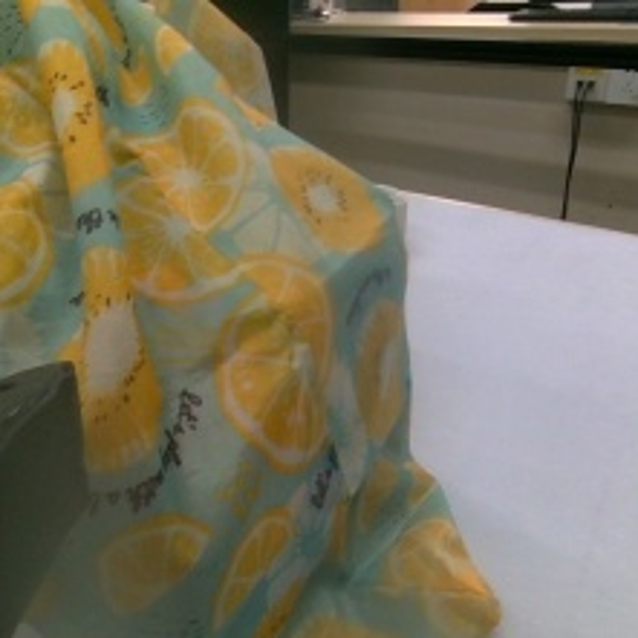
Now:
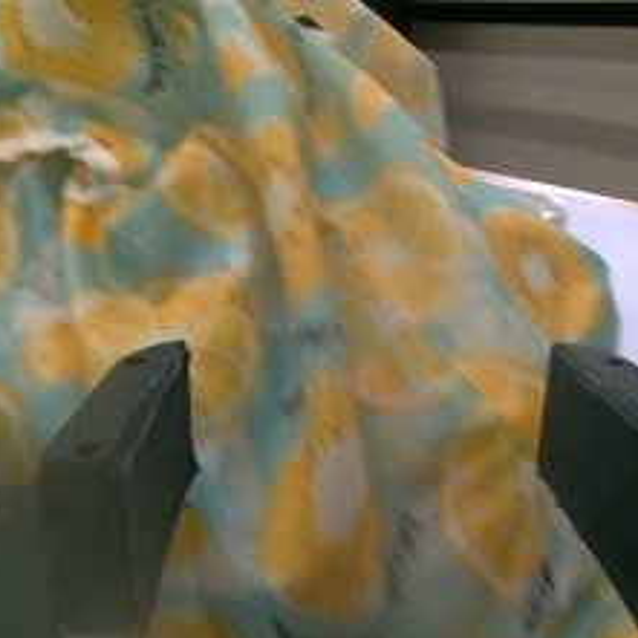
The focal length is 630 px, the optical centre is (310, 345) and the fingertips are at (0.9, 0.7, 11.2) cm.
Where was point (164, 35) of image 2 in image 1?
out of view
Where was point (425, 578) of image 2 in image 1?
[203, 446]
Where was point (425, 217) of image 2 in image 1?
[214, 141]
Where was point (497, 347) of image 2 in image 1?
[274, 247]
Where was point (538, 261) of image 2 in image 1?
[324, 189]
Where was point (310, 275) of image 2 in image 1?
[88, 169]
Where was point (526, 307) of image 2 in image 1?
[311, 220]
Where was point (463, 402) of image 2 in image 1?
[241, 294]
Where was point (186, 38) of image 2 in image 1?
out of view
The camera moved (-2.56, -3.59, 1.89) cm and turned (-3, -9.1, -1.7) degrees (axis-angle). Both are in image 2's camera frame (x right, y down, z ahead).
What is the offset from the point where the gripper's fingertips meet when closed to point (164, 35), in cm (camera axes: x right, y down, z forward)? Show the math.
Same point in image 1: out of view, so can't triangulate
Depth by eye: about 17.8 cm
Right of the camera = (x - centre x) * depth / focal length = (164 - 310) * 17.8 / 630 = -4.1 cm
Down from the camera = (y - centre y) * depth / focal length = (35 - 345) * 17.8 / 630 = -8.8 cm
From the fingertips = (right, down, depth) - fingertips = (-4.1, -8.8, 17.8) - (0.9, 0.7, 11.2) = (-5.0, -9.5, 6.6) cm
Between the fingers? no
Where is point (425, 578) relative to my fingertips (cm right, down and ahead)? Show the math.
Same point in image 1: (203, 446)
Lens distortion: small
Without the rotation = (203, 446) rotated by (3, 9.1, 1.7) degrees = (302, 409)
Disparity in y = 409 - 578 = -169 px
Pixels from centre = 409 - 345 = 64 px
Depth = (focal length * move down - pixels from centre * move ahead) / disparity = (630 * (-3.59) - 64 * 1.89) / (-169) = (-2261.7 - 120.96) / (-169) = -2382.66 / (-169) = 14.1 cm
Right of the camera = (x - centre x) * depth / focal length = (425 - 310) * 14.1 / 630 = 2.6 cm
Down from the camera = (y - centre y) * depth / focal length = (578 - 345) * 14.1 / 630 = 5.2 cm
From the fingertips = (right, down, depth) - fingertips = (2.6, 5.2, 14.1) - (0.9, 0.7, 11.2) = (1.7, 4.5, 2.9) cm
Between the fingers? no
